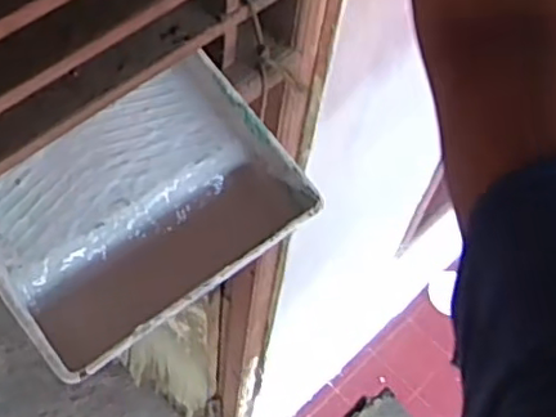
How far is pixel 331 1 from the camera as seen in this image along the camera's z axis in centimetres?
80.0

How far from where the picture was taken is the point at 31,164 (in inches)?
27.72

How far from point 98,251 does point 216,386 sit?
56.37 inches

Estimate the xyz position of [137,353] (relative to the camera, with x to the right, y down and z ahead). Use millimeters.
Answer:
(-431, 443, 2346)

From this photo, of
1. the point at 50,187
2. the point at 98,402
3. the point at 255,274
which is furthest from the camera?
the point at 98,402

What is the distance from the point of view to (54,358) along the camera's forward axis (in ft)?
1.984

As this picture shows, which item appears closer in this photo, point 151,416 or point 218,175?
point 218,175

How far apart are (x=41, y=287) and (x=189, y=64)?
25.8 cm

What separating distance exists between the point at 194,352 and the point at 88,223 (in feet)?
4.231

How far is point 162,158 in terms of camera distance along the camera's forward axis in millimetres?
743

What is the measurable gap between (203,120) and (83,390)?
195.3cm

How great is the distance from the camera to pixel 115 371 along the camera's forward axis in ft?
8.486

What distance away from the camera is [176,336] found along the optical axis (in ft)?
6.251

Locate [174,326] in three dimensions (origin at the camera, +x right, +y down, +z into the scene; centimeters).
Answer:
(-25.1, 28.5, 185.9)

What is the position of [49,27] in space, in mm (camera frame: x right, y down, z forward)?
(-180, -142, 602)

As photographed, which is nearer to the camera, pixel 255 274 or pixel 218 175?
pixel 218 175

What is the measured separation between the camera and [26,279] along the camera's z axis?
67.5 centimetres

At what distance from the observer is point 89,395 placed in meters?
2.520

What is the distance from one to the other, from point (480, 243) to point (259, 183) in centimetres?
49.8

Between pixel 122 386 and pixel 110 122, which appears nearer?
pixel 110 122

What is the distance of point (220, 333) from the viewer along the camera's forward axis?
1.741m

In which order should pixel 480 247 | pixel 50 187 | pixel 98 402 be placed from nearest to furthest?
1. pixel 480 247
2. pixel 50 187
3. pixel 98 402

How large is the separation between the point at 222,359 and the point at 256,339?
0.884 ft
